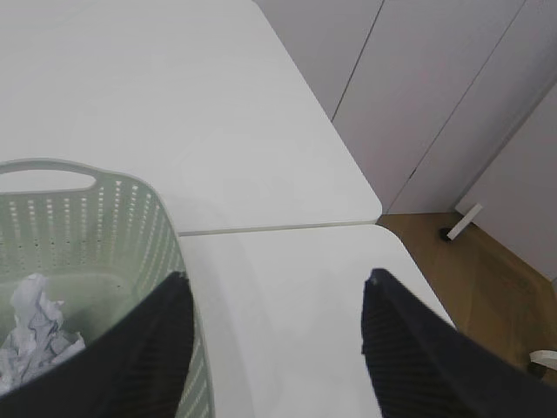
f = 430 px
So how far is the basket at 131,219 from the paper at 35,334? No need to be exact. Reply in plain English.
Taking depth into account, the basket at 131,219 and the paper at 35,334 are 11 cm apart.

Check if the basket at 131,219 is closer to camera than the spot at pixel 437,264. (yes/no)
Yes.

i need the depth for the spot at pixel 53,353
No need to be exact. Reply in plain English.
The estimated depth of the spot at pixel 53,353 from the camera is 24 cm.

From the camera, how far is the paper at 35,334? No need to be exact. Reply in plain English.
The camera depth at the paper at 35,334 is 23 cm.

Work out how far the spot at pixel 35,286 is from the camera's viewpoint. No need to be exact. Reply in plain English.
Measured from the camera, the spot at pixel 35,286 is 22 cm away.

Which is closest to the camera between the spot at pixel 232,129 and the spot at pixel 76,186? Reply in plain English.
Comparing the spot at pixel 232,129 with the spot at pixel 76,186, the nearer to the camera is the spot at pixel 76,186.

